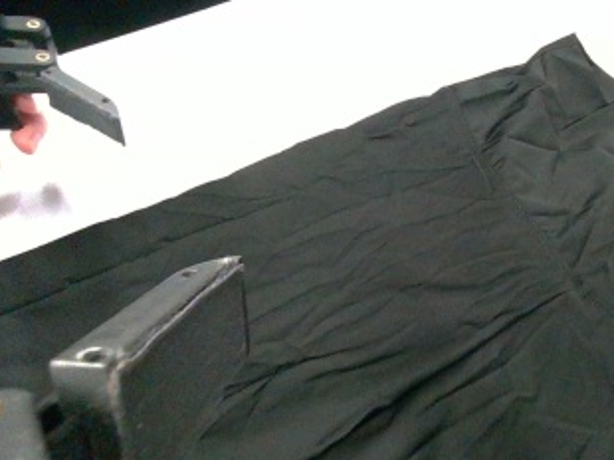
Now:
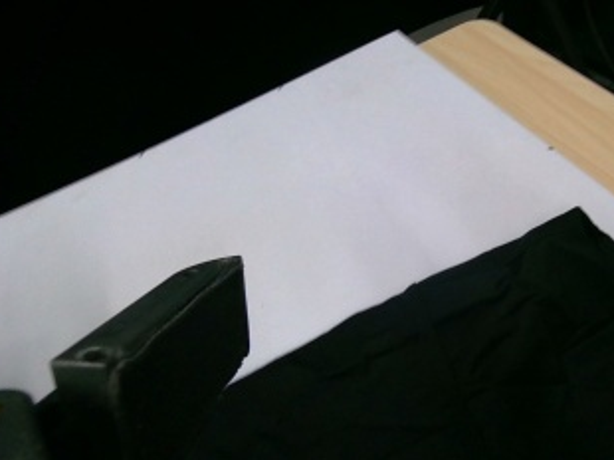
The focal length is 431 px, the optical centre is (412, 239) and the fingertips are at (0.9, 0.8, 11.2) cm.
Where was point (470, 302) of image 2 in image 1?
[487, 93]
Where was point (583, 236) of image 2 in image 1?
[577, 52]
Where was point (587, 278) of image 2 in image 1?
[578, 80]
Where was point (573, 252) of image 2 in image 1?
[569, 62]
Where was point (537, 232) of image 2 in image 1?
[542, 50]
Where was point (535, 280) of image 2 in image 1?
[539, 77]
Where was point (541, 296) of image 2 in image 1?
[543, 87]
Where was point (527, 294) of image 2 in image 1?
[532, 87]
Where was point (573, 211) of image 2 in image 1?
[569, 36]
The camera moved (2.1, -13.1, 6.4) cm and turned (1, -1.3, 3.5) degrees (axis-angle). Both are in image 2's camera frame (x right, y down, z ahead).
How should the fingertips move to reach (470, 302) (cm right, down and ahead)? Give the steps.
Match in image 1: (487, 93)
Lens distortion: small
Corrected for the turn = (487, 93) rotated by (-1, 1.3, -3.5) degrees = (488, 96)
Shift in y = 96 − 302 = -206 px
Pixels from centre = 96 − 239 = -143 px
Depth = (focal length × move down − pixels from centre × move ahead) / shift = (431 × (-13.1) − (-143) × 6.4) / (-206) = (-5646.1 − (-915.2)) / (-206) = -4730.9 / (-206) = 23.0 cm
Right of the camera = (x − centre x) × depth / focal length = (470 − 412) × 23.0 / 431 = 3.1 cm
Down from the camera = (y − centre y) × depth / focal length = (302 − 239) × 23.0 / 431 = 3.4 cm
Offset = (right, down, depth) − fingertips = (3.1, 3.4, 23.0) − (0.9, 0.8, 11.2) = (2.2, 2.6, 11.8) cm
If I closed now, would that point be between the fingertips? no
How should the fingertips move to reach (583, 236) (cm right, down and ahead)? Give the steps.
Match in image 1: (577, 52)
Lens distortion: small
Corrected for the turn = (577, 52) rotated by (-1, 1.3, -3.5) degrees = (575, 49)
Shift in y = 49 − 236 = -187 px
Pixels from centre = 49 − 239 = -190 px
Depth = (focal length × move down − pixels from centre × move ahead) / shift = (431 × (-13.1) − (-190) × 6.4) / (-187) = (-5646.1 − (-1216)) / (-187) = -4430.1 / (-187) = 23.7 cm
Right of the camera = (x − centre x) × depth / focal length = (583 − 412) × 23.7 / 431 = 9.4 cm
Down from the camera = (y − centre y) × depth / focal length = (236 − 239) × 23.7 / 431 = -0.2 cm
Offset = (right, down, depth) − fingertips = (9.4, -0.2, 23.7) − (0.9, 0.8, 11.2) = (8.5, -1.0, 12.5) cm
If I closed now, would that point be between the fingertips? no
